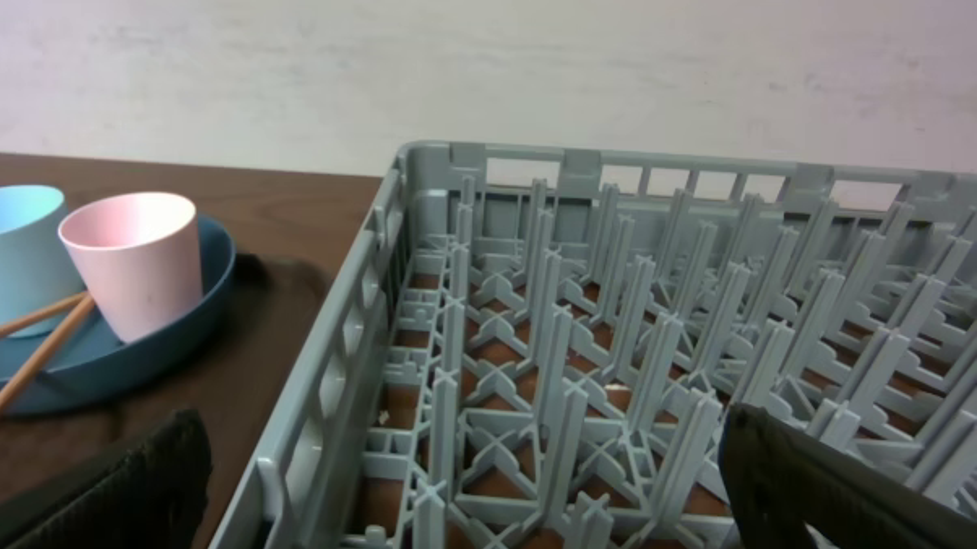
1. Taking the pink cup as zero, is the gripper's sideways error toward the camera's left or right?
right
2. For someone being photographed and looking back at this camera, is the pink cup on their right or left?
right
